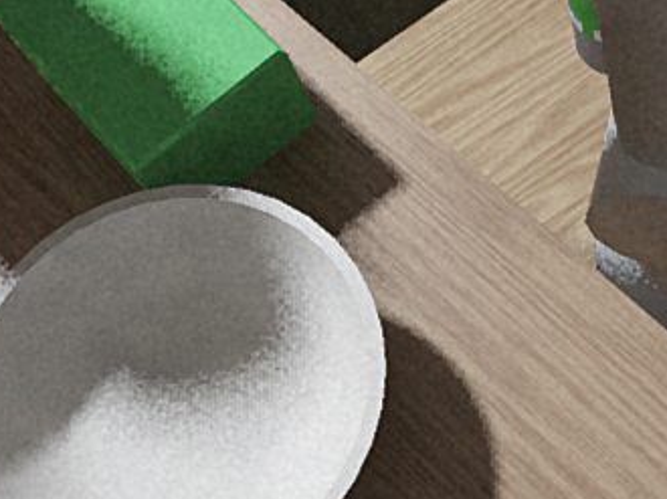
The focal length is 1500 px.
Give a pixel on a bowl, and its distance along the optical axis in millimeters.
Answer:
[166,396], 312 millimeters

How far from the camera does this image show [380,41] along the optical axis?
57.66 inches

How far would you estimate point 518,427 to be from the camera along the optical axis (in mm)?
295

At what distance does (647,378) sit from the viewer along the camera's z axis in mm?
292

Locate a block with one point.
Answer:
(156, 55)

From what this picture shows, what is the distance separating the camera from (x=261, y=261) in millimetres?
311

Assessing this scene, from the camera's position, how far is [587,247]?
936 mm

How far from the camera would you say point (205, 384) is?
1.021 feet
